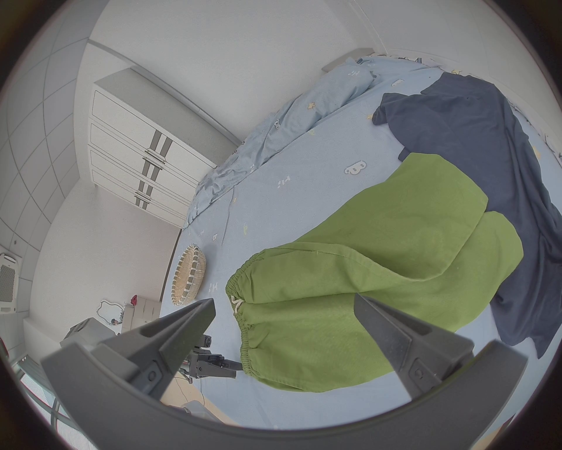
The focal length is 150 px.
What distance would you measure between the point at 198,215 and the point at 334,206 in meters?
1.049

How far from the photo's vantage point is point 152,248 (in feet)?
8.014

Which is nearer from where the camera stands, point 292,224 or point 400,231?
point 400,231

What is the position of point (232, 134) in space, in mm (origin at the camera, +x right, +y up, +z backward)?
(-536, 1025, -1507)

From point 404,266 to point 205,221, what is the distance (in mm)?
935

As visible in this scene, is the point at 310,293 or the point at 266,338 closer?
the point at 310,293

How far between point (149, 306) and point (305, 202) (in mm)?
3473

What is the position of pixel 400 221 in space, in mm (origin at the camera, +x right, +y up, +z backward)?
(163, 5, -173)

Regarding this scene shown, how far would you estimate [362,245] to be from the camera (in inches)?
7.87

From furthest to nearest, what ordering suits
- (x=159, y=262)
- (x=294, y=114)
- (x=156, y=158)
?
(x=159, y=262) → (x=156, y=158) → (x=294, y=114)

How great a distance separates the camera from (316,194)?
1.175 ft

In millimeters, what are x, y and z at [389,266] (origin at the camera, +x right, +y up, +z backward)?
(140, -52, -164)

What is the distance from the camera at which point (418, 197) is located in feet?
0.538

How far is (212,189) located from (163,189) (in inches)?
44.97

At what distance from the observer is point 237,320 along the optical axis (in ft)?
1.048

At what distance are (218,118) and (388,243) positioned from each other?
183.5cm

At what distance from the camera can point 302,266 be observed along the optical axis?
23.1cm

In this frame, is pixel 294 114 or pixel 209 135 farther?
pixel 209 135

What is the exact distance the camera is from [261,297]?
26.6 cm

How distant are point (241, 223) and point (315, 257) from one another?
0.369m

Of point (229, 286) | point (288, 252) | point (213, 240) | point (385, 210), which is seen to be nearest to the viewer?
point (385, 210)

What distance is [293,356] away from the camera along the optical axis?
21.1 centimetres

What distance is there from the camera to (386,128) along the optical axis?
11.36 inches
